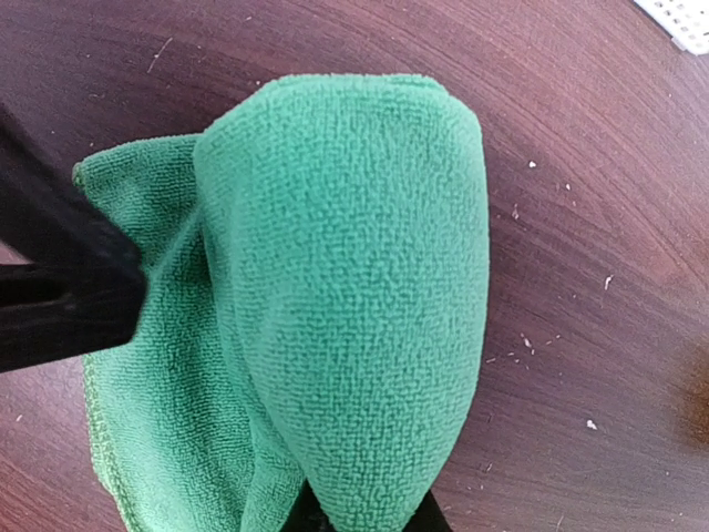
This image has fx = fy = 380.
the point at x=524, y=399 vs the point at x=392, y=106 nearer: The point at x=392, y=106
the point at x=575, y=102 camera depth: 157 mm
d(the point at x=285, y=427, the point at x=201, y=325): 47 mm
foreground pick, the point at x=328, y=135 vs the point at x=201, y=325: The point at x=328, y=135
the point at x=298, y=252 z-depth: 68 mm
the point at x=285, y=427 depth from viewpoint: 70 mm
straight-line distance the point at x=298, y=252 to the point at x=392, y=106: 33 mm
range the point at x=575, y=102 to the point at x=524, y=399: 145 mm
